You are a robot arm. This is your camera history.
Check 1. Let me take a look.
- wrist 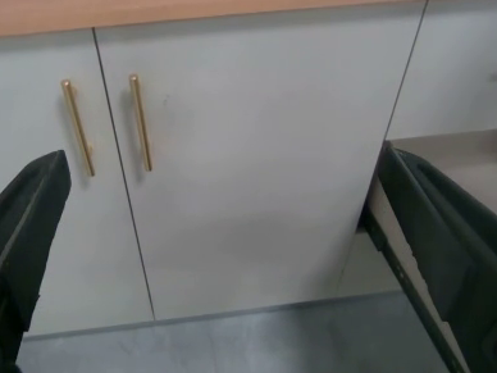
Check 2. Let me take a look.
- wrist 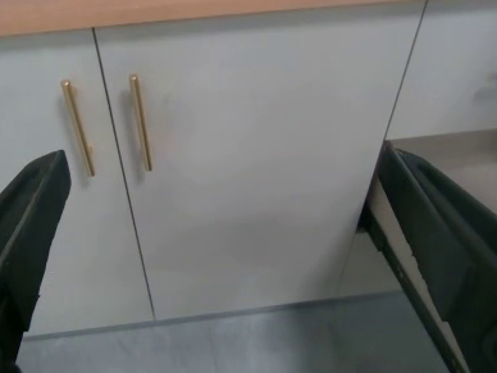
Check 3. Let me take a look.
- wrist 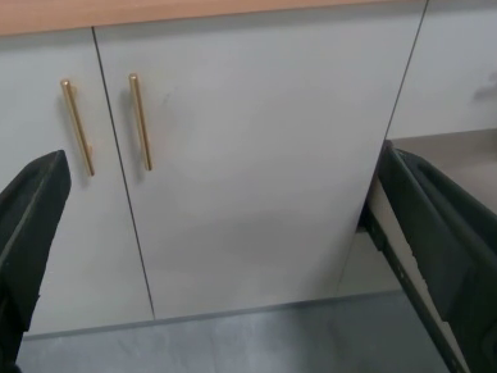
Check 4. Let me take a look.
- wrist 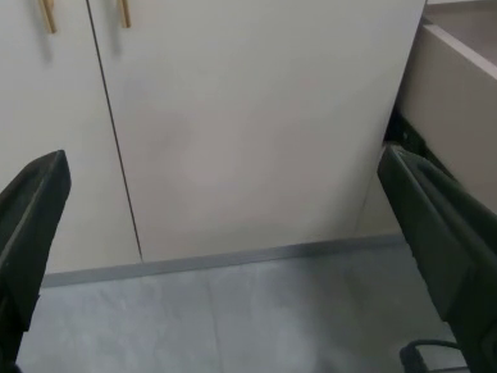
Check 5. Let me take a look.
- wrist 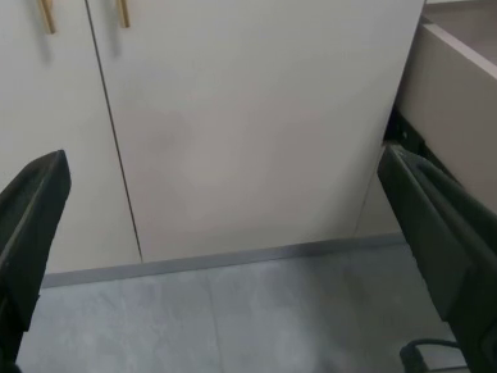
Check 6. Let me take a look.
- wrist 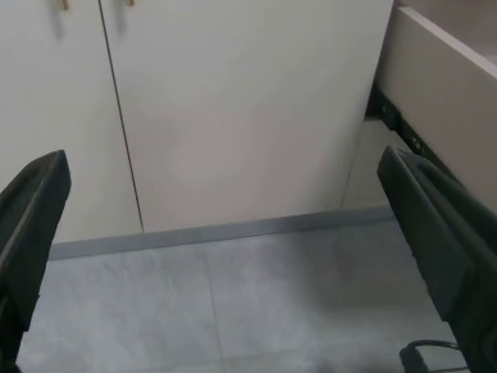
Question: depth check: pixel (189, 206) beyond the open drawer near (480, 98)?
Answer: Yes.

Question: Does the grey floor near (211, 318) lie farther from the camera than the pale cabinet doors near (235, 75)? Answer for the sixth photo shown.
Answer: Yes.

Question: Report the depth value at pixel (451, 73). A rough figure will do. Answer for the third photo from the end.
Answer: 22in.

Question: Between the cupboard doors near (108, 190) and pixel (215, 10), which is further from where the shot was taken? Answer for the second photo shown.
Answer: The cupboard doors near (108, 190).

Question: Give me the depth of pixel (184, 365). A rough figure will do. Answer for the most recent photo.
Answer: 30in.

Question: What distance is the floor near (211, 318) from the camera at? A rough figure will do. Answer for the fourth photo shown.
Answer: 33in.

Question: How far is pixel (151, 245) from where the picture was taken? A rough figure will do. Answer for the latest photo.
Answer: 37in.

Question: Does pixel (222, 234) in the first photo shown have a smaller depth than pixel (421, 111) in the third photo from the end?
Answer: No.

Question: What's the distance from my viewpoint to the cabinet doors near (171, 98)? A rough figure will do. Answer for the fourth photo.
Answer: 22in.

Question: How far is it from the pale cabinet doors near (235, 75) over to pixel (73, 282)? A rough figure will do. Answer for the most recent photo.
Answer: 23in.

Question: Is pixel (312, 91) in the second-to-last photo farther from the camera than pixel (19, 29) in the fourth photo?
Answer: Yes.

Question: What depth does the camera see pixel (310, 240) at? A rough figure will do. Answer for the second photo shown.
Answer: 33in.

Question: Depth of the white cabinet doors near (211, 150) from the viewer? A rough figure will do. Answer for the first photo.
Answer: 24in.

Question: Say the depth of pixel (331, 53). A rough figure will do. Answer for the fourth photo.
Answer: 22in.

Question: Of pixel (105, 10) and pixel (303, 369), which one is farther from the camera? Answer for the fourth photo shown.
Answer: Pixel (303, 369).

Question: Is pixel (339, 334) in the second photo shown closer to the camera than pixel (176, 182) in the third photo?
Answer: No.

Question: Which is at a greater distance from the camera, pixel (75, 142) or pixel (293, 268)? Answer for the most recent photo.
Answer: Pixel (293, 268).

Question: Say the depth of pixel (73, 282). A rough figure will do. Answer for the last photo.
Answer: 35in.

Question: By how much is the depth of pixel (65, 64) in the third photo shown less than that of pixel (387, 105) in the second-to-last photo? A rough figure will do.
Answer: 7in.

